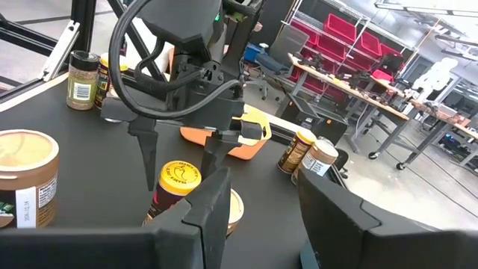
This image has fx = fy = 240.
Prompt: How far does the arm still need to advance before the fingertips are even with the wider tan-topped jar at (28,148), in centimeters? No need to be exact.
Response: 11 centimeters

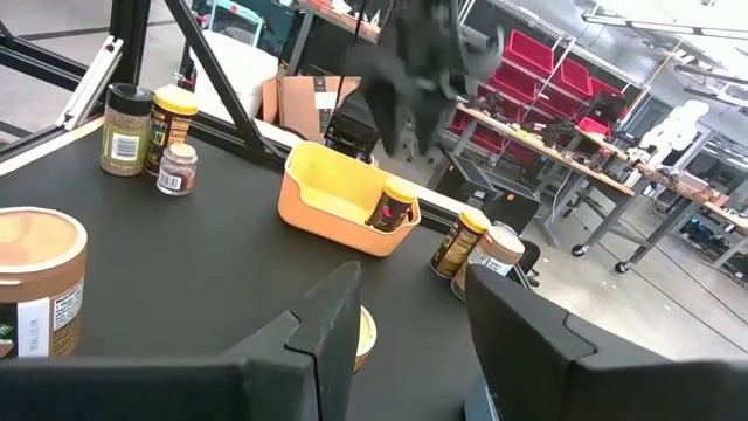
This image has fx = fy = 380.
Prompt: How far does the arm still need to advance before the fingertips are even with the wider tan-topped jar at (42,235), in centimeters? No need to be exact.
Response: 11 centimeters

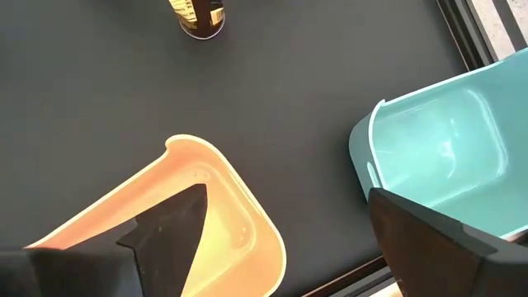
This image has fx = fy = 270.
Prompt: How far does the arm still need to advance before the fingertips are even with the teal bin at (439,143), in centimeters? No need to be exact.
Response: 20 centimeters

